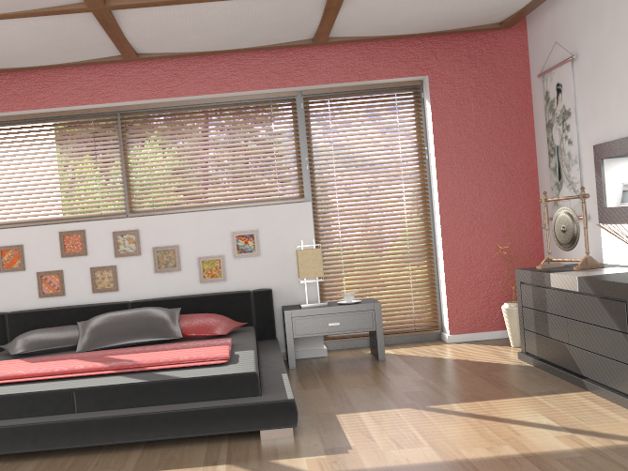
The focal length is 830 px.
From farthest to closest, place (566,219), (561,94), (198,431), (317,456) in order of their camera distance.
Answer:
(561,94) → (566,219) → (198,431) → (317,456)

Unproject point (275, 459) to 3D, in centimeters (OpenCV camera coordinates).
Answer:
(-17, 98, 361)

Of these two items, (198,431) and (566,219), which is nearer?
(198,431)

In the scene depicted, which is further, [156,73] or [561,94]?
[156,73]

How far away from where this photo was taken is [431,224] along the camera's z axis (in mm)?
6779

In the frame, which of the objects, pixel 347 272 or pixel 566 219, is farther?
pixel 347 272

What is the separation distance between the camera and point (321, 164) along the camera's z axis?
6703 mm

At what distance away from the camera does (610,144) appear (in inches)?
209

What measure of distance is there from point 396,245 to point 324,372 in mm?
1487

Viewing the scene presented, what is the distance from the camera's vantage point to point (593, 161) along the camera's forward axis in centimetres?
563

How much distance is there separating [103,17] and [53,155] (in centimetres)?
192

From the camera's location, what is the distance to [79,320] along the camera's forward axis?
20.0 feet

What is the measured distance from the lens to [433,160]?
21.9 ft

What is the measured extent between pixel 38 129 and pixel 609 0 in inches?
168

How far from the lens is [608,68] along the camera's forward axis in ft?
17.4

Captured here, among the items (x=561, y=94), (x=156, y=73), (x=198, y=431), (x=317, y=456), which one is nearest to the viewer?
(x=317, y=456)

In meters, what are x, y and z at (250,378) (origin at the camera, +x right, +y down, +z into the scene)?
(-0.32, 0.71, 4.10)

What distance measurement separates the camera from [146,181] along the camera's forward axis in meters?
6.66

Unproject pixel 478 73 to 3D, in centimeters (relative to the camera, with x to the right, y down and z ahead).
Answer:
(127, -126, 663)

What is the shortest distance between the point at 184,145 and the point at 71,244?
46.5 inches

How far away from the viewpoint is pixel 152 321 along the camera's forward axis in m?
5.57

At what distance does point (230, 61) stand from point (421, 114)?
5.21 ft

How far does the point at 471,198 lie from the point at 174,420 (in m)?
3.51
